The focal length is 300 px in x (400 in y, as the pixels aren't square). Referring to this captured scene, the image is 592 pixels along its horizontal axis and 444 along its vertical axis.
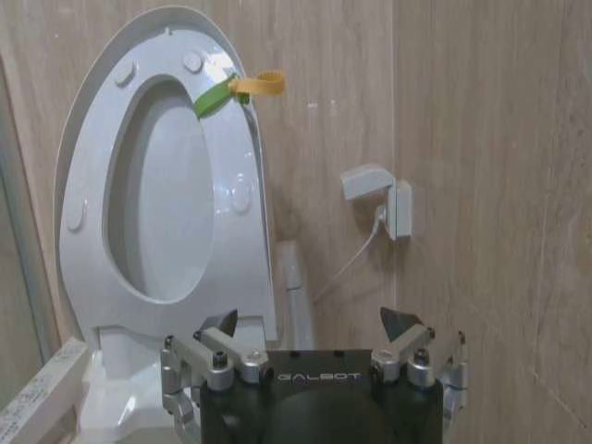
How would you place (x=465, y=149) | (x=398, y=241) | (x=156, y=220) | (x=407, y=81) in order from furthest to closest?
(x=398, y=241), (x=407, y=81), (x=156, y=220), (x=465, y=149)

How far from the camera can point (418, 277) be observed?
0.641 meters

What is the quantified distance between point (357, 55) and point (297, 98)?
7.08 inches

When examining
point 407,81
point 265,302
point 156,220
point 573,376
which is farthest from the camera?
point 407,81

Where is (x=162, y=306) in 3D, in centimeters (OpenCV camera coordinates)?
(-22.9, 10.3, 49.9)

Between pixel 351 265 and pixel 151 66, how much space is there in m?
0.609

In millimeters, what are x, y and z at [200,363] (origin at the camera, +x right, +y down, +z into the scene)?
(-42, 44, 127)

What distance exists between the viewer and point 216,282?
1.602ft

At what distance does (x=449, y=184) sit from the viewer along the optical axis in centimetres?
47.6

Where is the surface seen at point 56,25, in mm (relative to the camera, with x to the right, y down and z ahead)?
(-675, -419, 824)

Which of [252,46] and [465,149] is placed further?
[252,46]

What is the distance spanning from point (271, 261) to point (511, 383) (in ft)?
1.098

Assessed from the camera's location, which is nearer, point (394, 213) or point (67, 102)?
point (394, 213)

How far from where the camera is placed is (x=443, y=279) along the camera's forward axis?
0.512m

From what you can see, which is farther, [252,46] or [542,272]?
[252,46]

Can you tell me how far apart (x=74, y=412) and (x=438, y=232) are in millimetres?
720

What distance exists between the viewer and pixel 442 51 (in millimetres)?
479

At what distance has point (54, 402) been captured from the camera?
0.523 meters

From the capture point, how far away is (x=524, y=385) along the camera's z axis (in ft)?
1.035

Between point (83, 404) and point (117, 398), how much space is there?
6.5 cm

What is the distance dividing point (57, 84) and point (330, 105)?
2.581 ft

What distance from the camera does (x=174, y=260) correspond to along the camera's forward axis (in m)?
0.572

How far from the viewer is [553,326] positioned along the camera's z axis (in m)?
0.271
